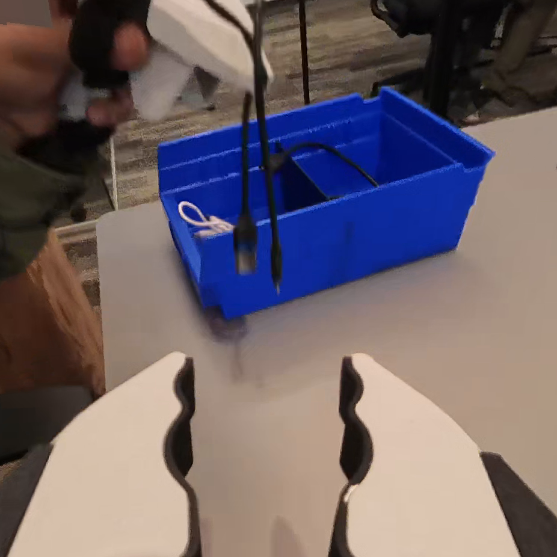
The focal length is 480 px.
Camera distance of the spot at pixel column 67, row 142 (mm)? Around 330 mm.
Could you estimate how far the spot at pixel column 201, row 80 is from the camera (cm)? Around 29.9 cm.
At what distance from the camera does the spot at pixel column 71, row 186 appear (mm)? Around 339 mm.
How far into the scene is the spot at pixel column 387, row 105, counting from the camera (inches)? Around 25.4 in.
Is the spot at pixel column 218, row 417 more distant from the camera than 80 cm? Nope.
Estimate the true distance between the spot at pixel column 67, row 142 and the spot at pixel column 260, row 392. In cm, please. Around 23.1 cm.
